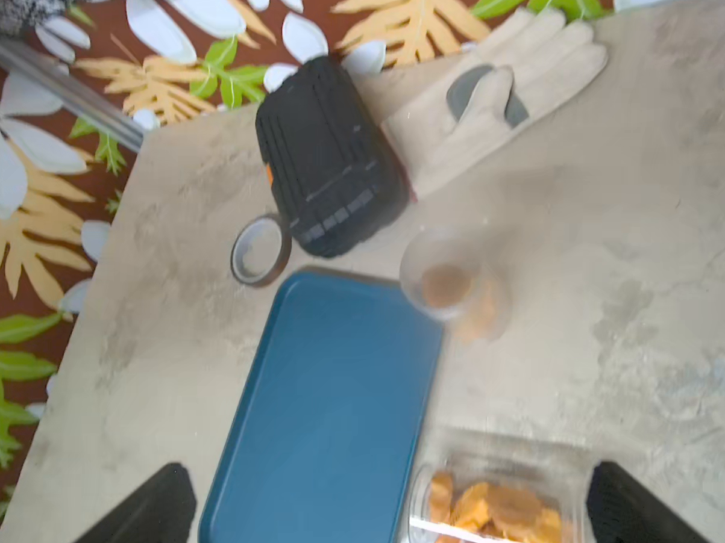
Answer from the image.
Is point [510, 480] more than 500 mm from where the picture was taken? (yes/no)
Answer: no
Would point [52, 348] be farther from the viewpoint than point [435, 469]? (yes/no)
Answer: yes
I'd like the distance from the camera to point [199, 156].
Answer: Somewhere near 712 mm.
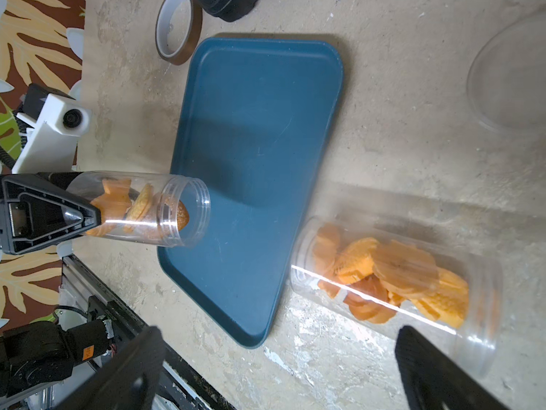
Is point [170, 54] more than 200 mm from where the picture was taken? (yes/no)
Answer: yes
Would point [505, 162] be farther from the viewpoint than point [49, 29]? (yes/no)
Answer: no
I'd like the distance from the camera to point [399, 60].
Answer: Somewhere near 193 mm.
